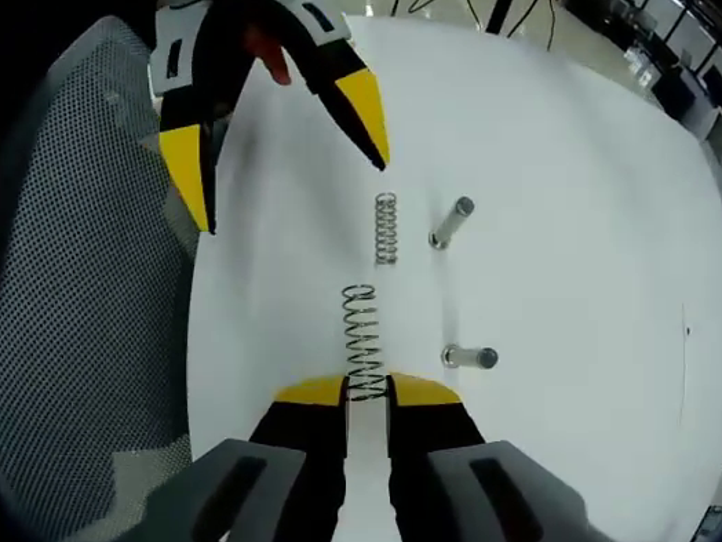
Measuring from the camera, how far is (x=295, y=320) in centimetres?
19.7

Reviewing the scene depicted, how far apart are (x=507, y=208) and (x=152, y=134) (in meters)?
0.307

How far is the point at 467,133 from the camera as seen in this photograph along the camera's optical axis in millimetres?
250

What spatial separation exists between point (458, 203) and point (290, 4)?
147mm

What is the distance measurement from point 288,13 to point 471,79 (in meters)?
0.266

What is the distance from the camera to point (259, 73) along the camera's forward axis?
0.269 m

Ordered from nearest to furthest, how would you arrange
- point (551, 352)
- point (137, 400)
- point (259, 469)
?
point (259, 469) → point (137, 400) → point (551, 352)

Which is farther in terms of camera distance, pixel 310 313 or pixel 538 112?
pixel 538 112

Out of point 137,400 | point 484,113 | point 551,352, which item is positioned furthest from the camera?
point 484,113

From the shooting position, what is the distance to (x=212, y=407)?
17.6 cm

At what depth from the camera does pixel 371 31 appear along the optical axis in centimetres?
30.0

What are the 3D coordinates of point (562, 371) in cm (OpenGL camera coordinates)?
(16.7, -8.7, -19.0)

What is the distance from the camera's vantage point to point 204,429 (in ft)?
0.560

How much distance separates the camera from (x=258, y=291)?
20.1 centimetres

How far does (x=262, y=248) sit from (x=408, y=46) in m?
0.315

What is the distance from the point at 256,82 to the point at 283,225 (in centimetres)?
19.2

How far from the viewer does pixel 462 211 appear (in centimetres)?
15.9

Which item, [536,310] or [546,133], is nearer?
[536,310]

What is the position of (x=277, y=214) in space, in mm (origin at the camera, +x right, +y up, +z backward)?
(-65, 44, -219)

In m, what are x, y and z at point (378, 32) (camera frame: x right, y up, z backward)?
(0.025, 0.322, -0.299)

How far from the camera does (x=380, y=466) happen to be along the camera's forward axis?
0.170m

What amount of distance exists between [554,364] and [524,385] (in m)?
0.034
